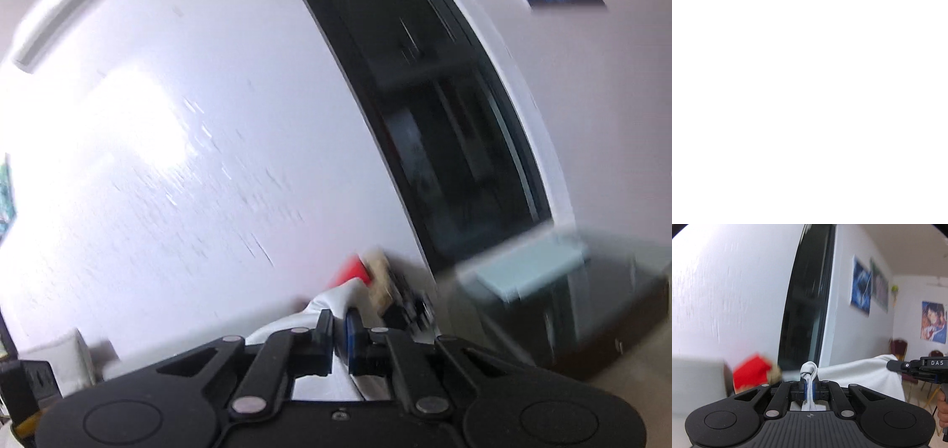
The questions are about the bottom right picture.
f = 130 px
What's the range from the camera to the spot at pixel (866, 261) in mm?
Looking through the camera, the spot at pixel (866, 261) is about 1352mm away.
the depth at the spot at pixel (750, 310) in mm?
From the lens, the spot at pixel (750, 310) is about 638mm away.
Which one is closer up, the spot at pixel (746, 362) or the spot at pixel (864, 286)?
The spot at pixel (746, 362) and the spot at pixel (864, 286) differ in depth, and the closer of them is the spot at pixel (746, 362).
